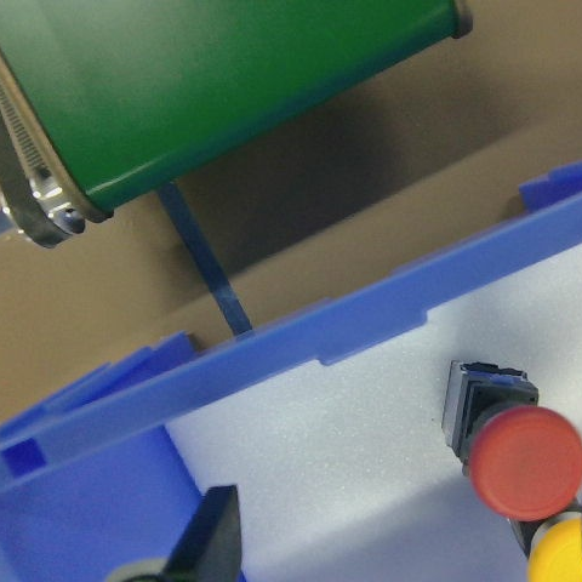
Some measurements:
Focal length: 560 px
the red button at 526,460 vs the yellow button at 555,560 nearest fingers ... The red button.
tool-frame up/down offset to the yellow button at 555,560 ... 3.7 cm down.
